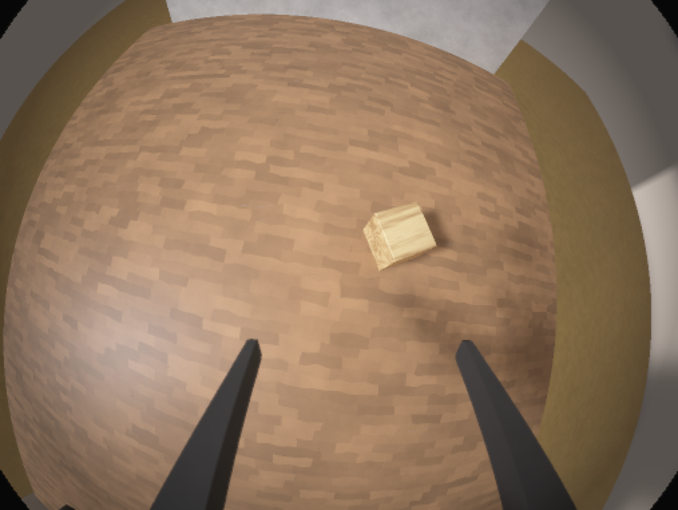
Distance of the cube located at (399, 234) relative to pixel (396, 379)?
(A) 52.8 centimeters
(B) 25.4 centimeters
(C) 12.2 centimeters
C

Tell me the distance from the viewpoint to the cube located at (399, 234).
(A) 8.3 centimeters
(B) 1.8 centimeters
(C) 18.1 centimeters
(D) 3.8 centimeters
C

Work out how far pixel (605, 344) is from the camera's viewpoint.
(A) 48.7 centimeters
(B) 106.5 centimeters
B

Of the two, pixel (70, 218) and pixel (566, 249), which is closest to the camera?
(A) pixel (70, 218)
(B) pixel (566, 249)
A

How much extra distance from the camera does pixel (478, 32) have compared with pixel (396, 379)?
(A) 13.1 centimeters
(B) 6.4 centimeters
A

